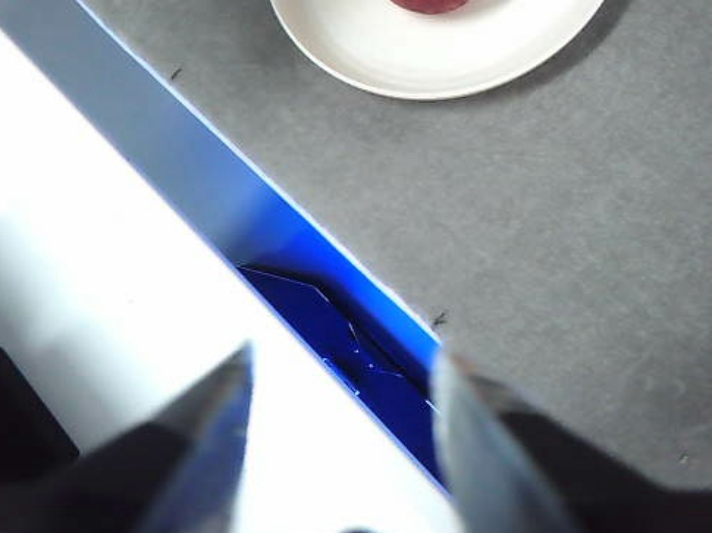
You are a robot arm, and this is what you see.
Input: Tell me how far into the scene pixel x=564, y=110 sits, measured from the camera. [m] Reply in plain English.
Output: The camera is 0.352 m from pixel x=564, y=110.
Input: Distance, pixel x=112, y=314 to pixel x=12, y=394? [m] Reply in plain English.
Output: Looks like 0.072 m.
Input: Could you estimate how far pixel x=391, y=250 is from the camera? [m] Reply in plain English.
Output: Somewhere near 0.356 m.
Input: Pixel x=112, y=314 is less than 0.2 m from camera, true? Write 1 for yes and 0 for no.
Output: 0
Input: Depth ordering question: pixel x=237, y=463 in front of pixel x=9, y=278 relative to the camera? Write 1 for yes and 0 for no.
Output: 1
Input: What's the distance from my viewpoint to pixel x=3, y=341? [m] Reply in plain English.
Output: 0.391 m, roughly.
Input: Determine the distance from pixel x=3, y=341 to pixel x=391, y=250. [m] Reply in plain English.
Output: It's about 0.234 m.
